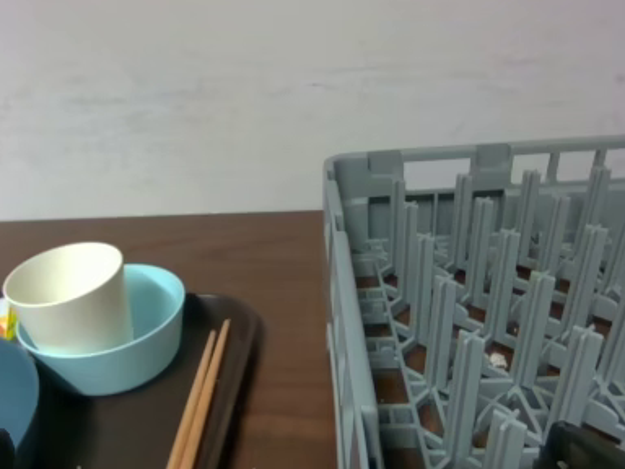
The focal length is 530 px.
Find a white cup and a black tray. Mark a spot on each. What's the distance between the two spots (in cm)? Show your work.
White cup: pixel (80, 331), depth ≈ 33.1 cm
Black tray: pixel (104, 435), depth ≈ 33.4 cm
Offset in the image plane ≈ 6.8 cm
Depth offset = 33.4 − 33.1 = 0.3 cm
Total distance = √(offset in the image plane² + depth offset²) = √(6.8² + 0.3²) = 6.8 cm
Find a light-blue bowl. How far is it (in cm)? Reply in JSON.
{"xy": [116, 370], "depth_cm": 34.7}
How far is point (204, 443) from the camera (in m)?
0.319
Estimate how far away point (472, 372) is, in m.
0.261
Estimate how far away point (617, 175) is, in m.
0.475
